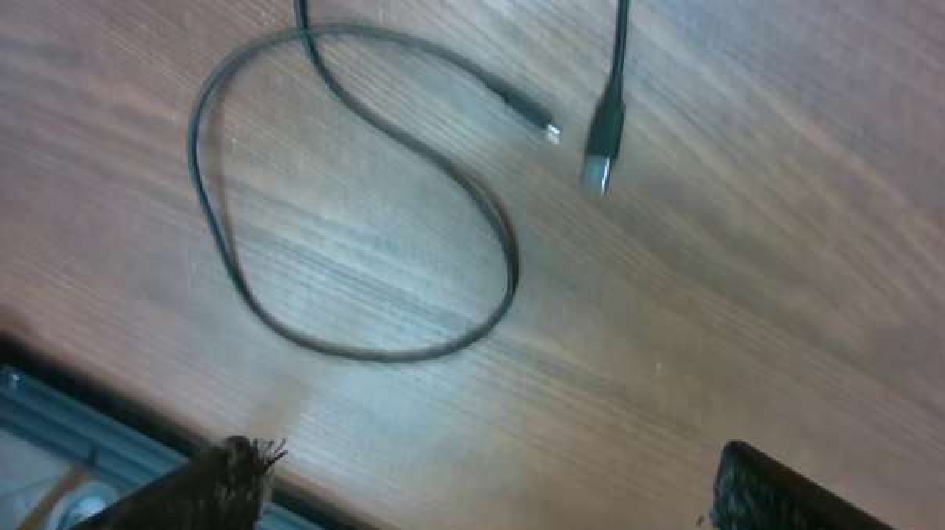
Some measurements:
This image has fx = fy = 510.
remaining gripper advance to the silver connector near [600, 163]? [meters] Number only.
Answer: 0.170
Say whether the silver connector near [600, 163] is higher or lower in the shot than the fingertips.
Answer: Higher.
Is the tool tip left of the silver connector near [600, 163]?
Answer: Yes.
